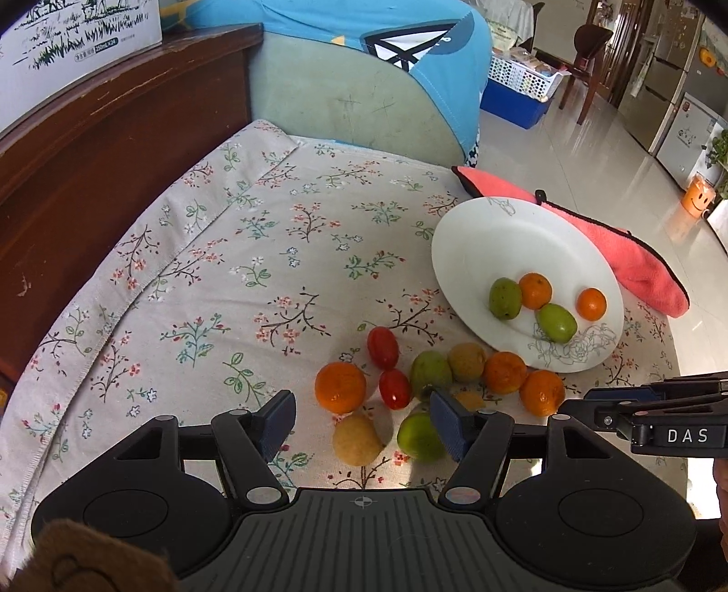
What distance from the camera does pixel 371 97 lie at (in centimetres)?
37.0

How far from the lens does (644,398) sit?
157 mm

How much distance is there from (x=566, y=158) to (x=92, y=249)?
174.6cm

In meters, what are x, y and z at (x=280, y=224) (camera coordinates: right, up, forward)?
(-0.081, 0.087, 0.313)

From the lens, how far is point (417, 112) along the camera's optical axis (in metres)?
0.372

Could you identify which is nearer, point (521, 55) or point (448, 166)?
point (448, 166)

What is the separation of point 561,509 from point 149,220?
332 millimetres

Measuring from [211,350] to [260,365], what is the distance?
1.50 inches

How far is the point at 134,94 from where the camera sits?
185 mm

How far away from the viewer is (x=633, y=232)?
101.0 cm

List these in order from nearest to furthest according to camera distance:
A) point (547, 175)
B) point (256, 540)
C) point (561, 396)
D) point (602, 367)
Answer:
point (256, 540) < point (561, 396) < point (602, 367) < point (547, 175)

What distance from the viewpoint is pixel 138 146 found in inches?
9.06

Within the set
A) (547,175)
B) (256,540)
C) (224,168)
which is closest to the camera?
(256,540)

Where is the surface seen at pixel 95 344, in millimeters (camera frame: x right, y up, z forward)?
(-210, -23, 204)

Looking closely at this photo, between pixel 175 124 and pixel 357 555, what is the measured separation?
37.4 centimetres

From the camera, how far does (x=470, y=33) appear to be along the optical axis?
27.5 cm

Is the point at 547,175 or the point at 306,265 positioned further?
the point at 547,175

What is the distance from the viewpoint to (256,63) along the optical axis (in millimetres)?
353

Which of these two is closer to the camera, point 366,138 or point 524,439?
point 524,439

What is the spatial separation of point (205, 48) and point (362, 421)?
372 mm

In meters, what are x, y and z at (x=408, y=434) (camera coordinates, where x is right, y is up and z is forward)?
(0.025, -0.067, 0.183)

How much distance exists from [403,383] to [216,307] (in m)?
0.153

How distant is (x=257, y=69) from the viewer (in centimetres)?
36.0
